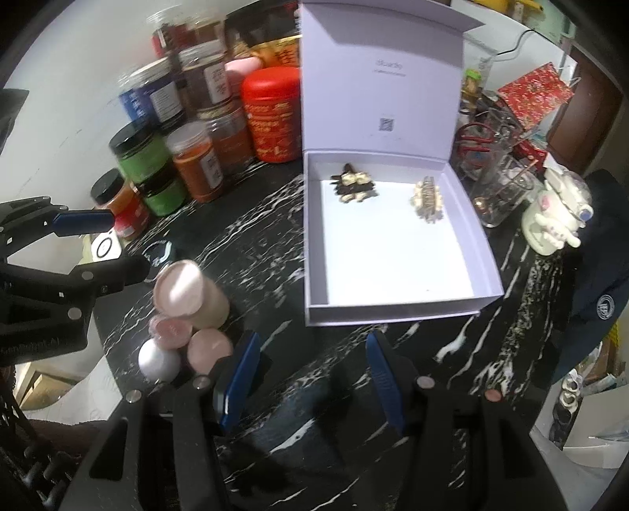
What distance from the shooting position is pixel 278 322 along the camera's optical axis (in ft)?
0.870

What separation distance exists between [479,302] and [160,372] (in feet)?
1.185

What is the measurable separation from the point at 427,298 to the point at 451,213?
0.148 metres

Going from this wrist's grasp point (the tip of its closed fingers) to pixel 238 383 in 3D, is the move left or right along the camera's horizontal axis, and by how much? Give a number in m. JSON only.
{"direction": "left", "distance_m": 0.029}

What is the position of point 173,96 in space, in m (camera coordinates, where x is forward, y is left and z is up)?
(0.229, 0.195, 0.245)

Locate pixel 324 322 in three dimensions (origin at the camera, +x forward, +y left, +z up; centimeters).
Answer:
(25.7, -1.4, -5.4)

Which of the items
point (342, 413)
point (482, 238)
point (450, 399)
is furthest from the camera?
point (482, 238)

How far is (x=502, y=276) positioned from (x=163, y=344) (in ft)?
1.514

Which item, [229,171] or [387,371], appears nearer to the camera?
[387,371]

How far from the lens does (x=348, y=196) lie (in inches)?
12.95

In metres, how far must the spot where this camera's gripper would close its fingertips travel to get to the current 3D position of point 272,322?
0.145

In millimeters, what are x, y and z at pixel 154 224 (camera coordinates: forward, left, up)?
(335, 263, 80)

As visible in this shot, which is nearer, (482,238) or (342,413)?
(342,413)

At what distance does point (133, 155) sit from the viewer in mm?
224

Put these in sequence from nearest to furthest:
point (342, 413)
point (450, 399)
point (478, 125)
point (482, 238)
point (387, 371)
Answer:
1. point (450, 399)
2. point (387, 371)
3. point (342, 413)
4. point (482, 238)
5. point (478, 125)

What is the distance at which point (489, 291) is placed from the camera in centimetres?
23.5

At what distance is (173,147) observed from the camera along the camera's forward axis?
25.1cm

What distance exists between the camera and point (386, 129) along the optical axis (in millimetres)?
282

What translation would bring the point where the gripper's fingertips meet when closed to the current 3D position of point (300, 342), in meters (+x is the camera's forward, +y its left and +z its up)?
(0.126, 0.014, -0.040)

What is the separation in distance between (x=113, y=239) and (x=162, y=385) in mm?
255

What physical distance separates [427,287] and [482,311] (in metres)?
0.094

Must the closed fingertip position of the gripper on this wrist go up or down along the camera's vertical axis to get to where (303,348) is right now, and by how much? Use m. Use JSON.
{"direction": "down", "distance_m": 0.046}

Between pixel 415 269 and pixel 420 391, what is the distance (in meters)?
0.243

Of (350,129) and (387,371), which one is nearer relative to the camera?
(387,371)

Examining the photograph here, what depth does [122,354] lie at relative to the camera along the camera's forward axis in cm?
24.0

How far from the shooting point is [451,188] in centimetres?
30.9

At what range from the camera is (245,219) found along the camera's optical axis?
0.332m
